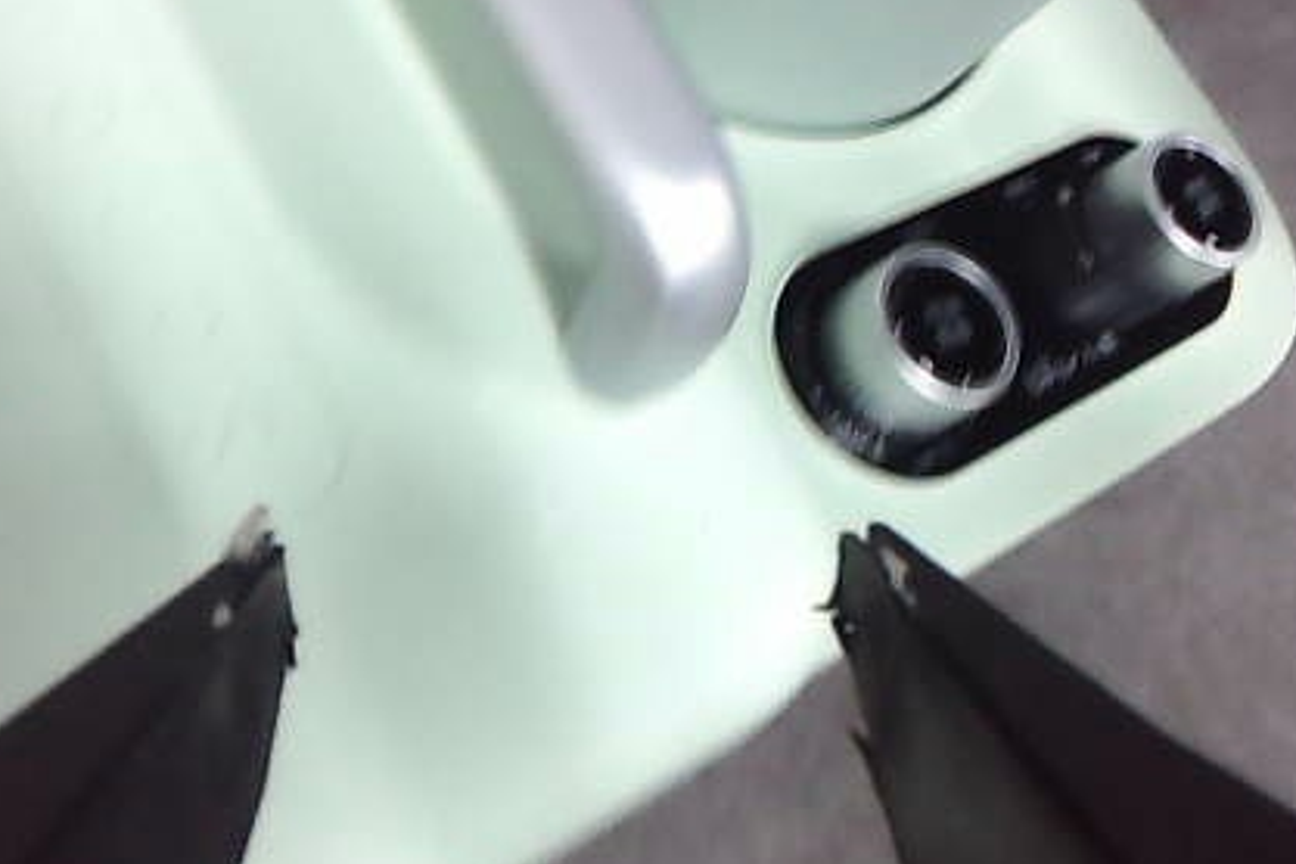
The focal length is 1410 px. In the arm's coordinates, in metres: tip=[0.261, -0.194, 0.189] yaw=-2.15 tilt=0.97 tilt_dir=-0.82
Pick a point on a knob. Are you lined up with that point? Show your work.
Knob: pixel (924, 343)
Where the gripper would land if it went straight down: (380, 769)
Offset right in the picture ≈ 0.097 m
Offset up in the picture ≈ 0.082 m
Picture right, in the arm's axes = (cos(yaw), sin(yaw)) = (cos(-2.15), sin(-2.15)) = (-0.547, -0.837)
Picture up, in the arm's axes = (-sin(yaw), cos(yaw)) = (0.837, -0.547)
Move = offset right · picture right + offset up · picture up = 0.097 · (-0.547, -0.837) + 0.082 · (0.837, -0.547) = (0.016, -0.126) m
Target = tip + move = (0.261, -0.194) + (0.016, -0.126) = (0.277, -0.320) m
Distance to move = √(0.016² + (-0.126)²) = 0.127 m
Lined up (within 0.02 m)? 0.127 ≥ 0.02, so no
